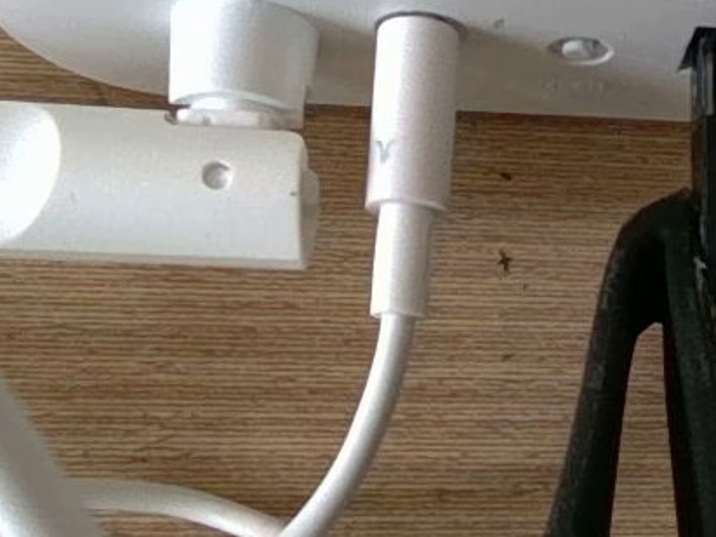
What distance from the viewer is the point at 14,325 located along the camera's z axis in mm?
145

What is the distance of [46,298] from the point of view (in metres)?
0.145

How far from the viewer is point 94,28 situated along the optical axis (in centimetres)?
13.0

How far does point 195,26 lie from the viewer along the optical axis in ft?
0.391

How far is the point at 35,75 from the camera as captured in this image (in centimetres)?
15.0

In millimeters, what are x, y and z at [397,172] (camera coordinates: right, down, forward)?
(4, -9, 114)

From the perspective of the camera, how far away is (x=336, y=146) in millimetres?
146

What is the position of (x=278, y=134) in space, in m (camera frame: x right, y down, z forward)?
(-0.007, -0.013, 0.116)

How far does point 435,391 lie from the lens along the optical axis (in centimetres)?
13.7

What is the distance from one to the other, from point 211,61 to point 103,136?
1.2cm

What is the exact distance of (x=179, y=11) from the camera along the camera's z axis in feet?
0.397

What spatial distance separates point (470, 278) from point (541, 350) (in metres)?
0.012

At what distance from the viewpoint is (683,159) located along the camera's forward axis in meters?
0.140

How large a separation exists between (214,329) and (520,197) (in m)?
0.040

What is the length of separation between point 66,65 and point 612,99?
64 mm

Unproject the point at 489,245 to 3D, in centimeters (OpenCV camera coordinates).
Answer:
(1.7, -0.3, 14.1)

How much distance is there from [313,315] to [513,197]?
0.028 meters
